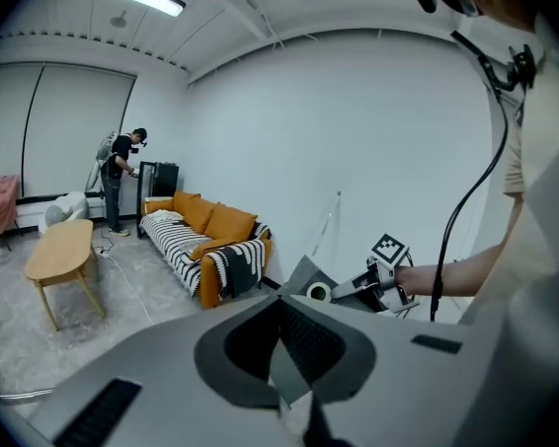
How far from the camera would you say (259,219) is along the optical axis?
1.478 metres

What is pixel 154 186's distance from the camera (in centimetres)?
176.4

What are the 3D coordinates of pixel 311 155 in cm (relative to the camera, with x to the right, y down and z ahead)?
(26.7, -56.3, 116.1)

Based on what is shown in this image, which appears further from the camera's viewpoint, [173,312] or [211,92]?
[211,92]

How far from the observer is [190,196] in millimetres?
1750

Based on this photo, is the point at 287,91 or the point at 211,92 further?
the point at 211,92

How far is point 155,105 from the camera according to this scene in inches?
66.41

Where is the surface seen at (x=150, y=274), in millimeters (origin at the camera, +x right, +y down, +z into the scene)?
(-1256, 504, 1140)

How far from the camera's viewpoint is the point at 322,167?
1.132 metres

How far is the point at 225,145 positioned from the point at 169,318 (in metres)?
1.843

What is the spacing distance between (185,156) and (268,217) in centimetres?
196.5

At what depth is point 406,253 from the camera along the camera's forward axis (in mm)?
259

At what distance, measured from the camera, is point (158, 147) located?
1.989 m

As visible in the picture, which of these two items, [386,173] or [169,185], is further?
[169,185]

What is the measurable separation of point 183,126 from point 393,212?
3372 millimetres

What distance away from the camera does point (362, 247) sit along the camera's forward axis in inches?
40.95

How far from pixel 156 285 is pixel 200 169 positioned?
160.3 centimetres
